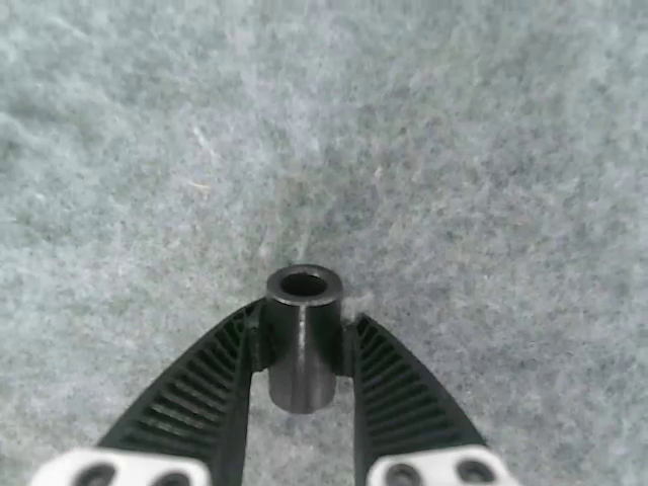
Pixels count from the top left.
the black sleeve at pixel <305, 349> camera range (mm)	111
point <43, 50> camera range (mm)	125
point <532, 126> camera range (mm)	128
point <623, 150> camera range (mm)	128
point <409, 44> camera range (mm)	125
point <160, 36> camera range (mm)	124
